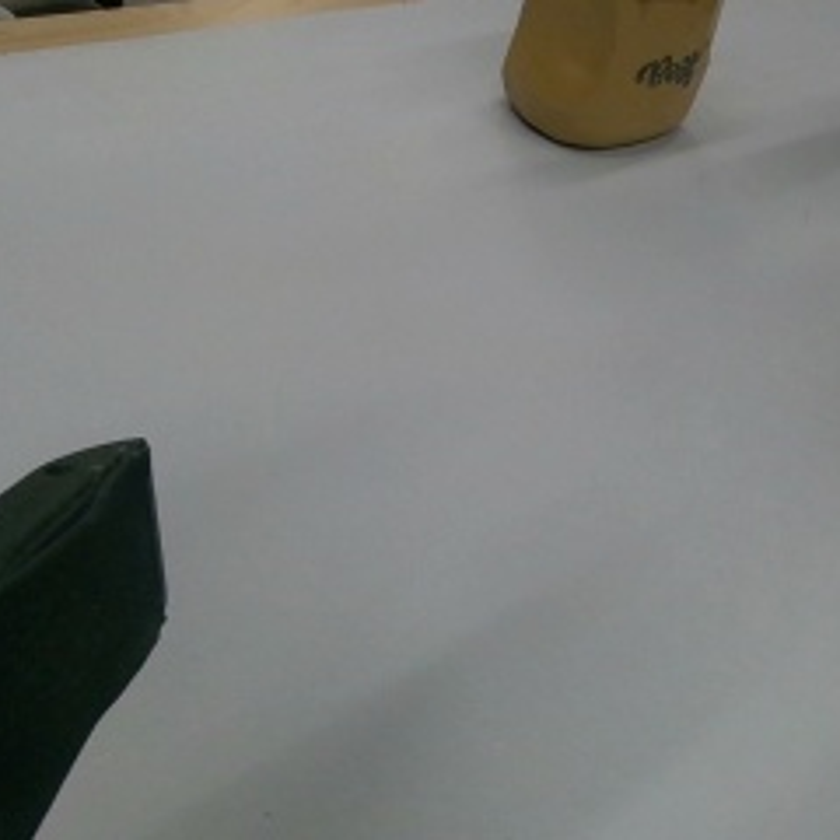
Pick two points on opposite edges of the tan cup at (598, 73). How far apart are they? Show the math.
Actual size ≈ 7.9 cm
Edge pixels: (505, 73), (701, 73)
Apparent size = 701 − 505 = 196 px
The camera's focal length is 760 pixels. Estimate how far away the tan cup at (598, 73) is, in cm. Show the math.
Depth = focal length × actual size ÷ apparent size = 760 × 7.9 ÷ 196 = 30.6 cm
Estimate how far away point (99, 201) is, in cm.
25.5
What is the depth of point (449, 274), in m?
0.246
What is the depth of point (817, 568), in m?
0.180
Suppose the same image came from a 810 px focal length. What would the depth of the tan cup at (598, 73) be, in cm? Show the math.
Depth = focal length × actual size ÷ apparent size = 810 × 7.9 ÷ 196 = 32.6 cm
